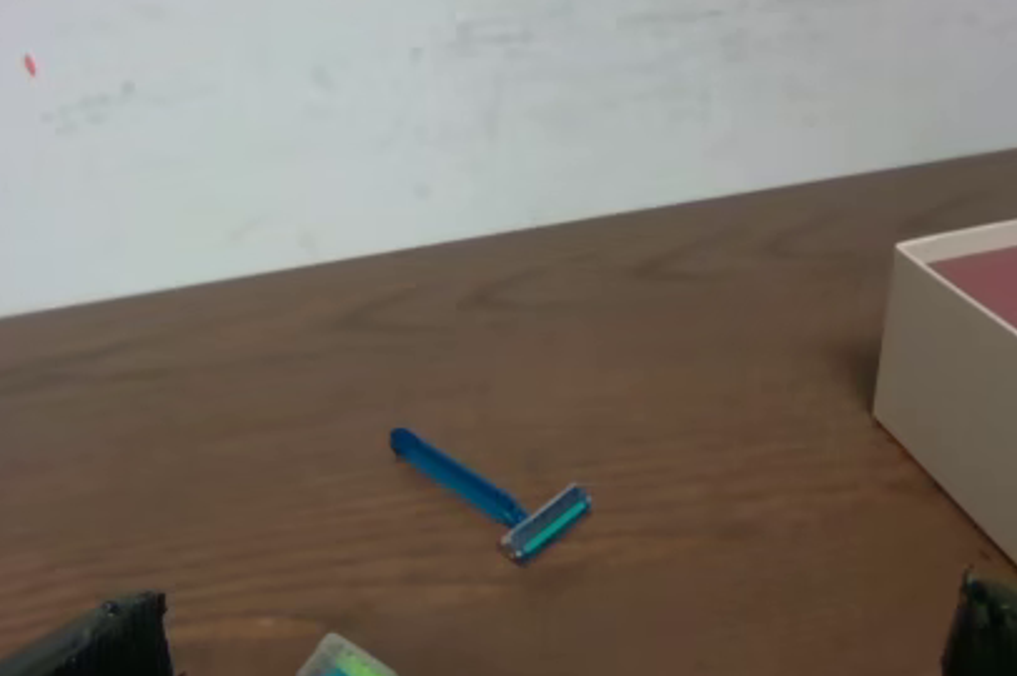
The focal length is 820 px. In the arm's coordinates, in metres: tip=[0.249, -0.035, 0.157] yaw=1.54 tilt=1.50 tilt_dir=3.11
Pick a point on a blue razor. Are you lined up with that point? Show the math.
Blue razor: pixel (539, 527)
Where the gripper would land if lowered straight down: below the picture
Error right in the picture ≈ -0.012 m
Error up in the picture ≈ 0.186 m
Picture right, in the arm's axes = (cos(yaw), sin(yaw)) = (cos(1.54), sin(1.54)) = (0.031, 1.000)
Picture up, in the arm's axes = (-sin(yaw), cos(yaw)) = (-1.000, 0.031)
Move = error right × picture right + error up × picture up = -0.012 × (0.031, 1.000) + 0.186 × (-1.000, 0.031) = (-0.186, -0.006) m
Target = tip + move = (0.249, -0.035) + (-0.186, -0.006) = (0.063, -0.041) m
Length of the move = √((-0.186)² + (-0.006)²) = 0.186 m
Lined up (within 0.02 m)? 0.186 ≥ 0.02, so no
